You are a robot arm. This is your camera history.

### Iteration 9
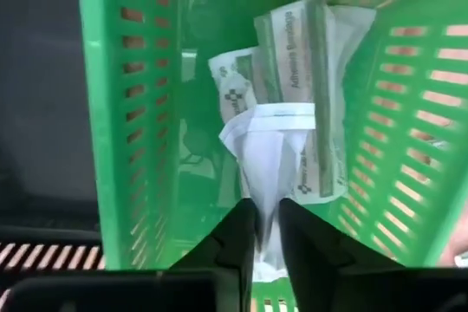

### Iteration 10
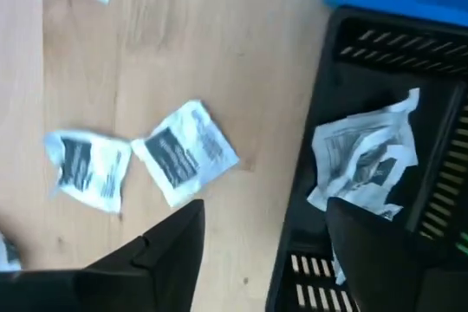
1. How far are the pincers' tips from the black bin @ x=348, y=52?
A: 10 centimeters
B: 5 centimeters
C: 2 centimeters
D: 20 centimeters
A
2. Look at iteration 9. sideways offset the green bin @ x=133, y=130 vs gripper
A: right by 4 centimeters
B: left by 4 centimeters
B
